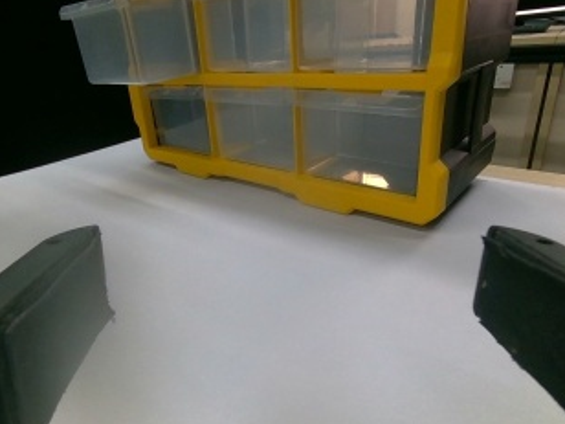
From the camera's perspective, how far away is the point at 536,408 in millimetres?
179

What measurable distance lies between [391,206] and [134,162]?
37.8 centimetres

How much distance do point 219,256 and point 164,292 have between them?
5.6 centimetres

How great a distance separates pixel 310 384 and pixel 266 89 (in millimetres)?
269

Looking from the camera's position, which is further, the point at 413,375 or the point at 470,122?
the point at 470,122

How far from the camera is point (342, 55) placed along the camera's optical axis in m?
0.322

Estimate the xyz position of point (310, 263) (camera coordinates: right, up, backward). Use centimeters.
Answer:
(2.0, -3.7, -29.2)

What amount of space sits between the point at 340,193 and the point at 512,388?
20.1 cm

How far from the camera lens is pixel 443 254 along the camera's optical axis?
0.295 meters

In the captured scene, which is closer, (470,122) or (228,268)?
(228,268)

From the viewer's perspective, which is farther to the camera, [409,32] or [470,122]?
[470,122]

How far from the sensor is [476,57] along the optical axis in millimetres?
296

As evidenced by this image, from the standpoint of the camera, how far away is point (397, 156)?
1.071 feet

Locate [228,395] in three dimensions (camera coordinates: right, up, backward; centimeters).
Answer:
(-2.6, -8.9, -19.0)

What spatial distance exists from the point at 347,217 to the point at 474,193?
126 millimetres

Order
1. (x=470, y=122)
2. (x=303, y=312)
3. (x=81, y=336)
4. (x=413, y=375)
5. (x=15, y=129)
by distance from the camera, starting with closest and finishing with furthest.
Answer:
(x=81, y=336)
(x=413, y=375)
(x=303, y=312)
(x=470, y=122)
(x=15, y=129)

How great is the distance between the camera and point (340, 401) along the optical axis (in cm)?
18.6

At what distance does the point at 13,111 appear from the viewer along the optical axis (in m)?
0.956

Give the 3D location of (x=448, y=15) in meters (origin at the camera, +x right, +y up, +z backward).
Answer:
(0.104, 0.123, -0.258)

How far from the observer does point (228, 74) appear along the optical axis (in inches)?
15.44

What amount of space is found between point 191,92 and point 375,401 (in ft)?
1.187

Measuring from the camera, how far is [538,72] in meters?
1.259

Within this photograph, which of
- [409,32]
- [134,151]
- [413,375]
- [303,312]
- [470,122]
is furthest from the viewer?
[134,151]
